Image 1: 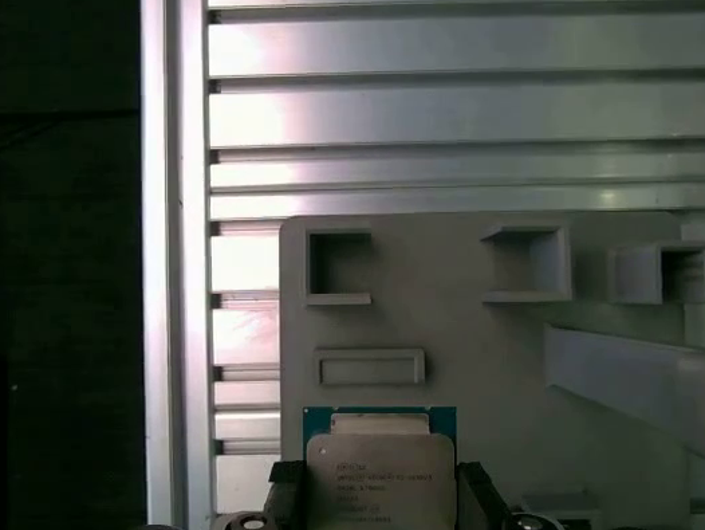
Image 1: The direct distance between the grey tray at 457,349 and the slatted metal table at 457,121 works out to 12.6 centimeters.
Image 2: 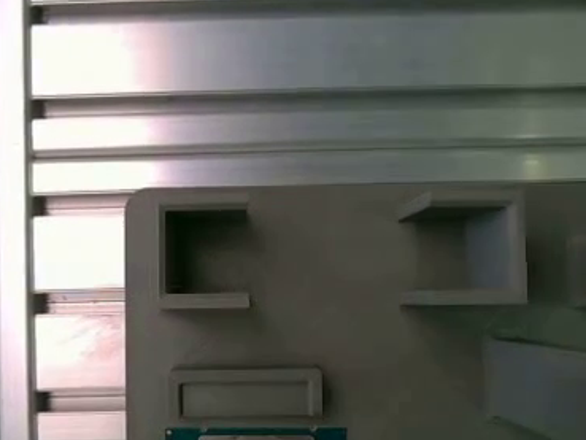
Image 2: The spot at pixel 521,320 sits 26.0 centimeters from the camera.
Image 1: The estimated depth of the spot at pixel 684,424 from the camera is 15.6 centimeters.
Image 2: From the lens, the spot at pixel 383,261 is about 25.5 centimeters away.
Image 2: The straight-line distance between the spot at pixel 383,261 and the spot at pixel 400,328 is 2.7 centimeters.
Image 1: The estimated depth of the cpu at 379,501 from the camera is 14.9 centimeters.
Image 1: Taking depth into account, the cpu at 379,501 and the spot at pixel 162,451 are 18.0 centimeters apart.
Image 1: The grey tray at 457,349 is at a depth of 28.4 centimeters.
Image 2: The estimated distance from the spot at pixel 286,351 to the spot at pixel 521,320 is 9.4 centimeters.
